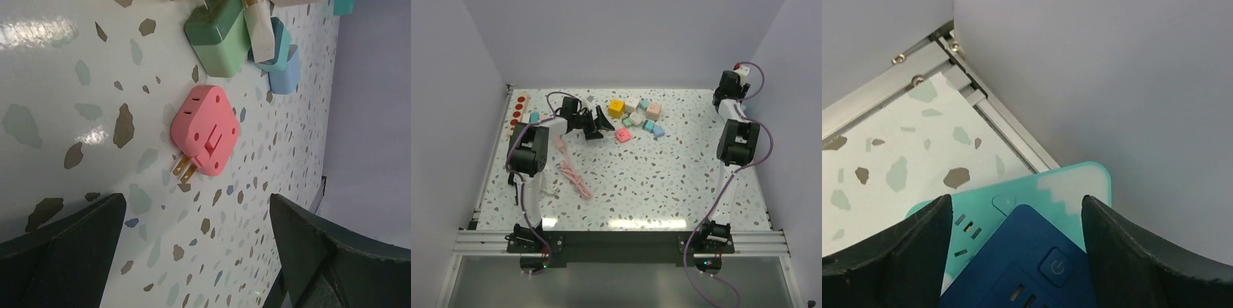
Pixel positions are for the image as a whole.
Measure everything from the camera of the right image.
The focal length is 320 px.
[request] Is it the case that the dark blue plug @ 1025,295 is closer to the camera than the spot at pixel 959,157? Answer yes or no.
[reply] Yes.
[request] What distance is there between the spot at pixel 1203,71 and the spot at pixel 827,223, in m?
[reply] Approximately 0.23 metres.
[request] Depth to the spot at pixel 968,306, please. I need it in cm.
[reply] 12 centimetres.
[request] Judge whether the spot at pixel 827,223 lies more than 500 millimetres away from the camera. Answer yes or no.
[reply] No.
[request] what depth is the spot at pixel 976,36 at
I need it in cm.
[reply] Estimated at 26 centimetres.
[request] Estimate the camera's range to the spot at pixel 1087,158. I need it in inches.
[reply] I'd say 9 inches.
